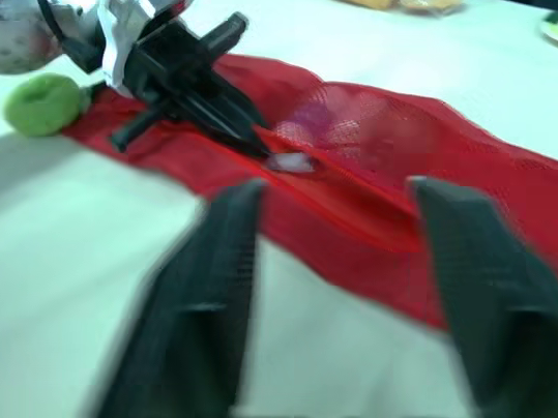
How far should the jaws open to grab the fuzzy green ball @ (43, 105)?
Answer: 5.5 centimetres
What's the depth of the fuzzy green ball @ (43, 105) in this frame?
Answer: 29.7 centimetres
